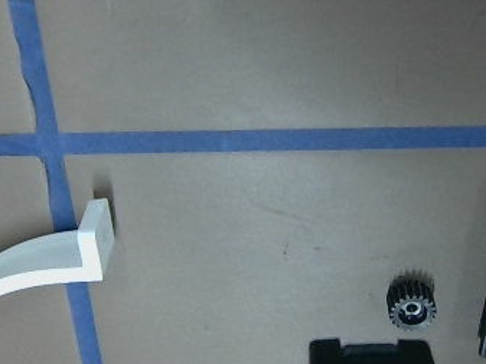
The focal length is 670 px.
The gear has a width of 2.1 centimetres.
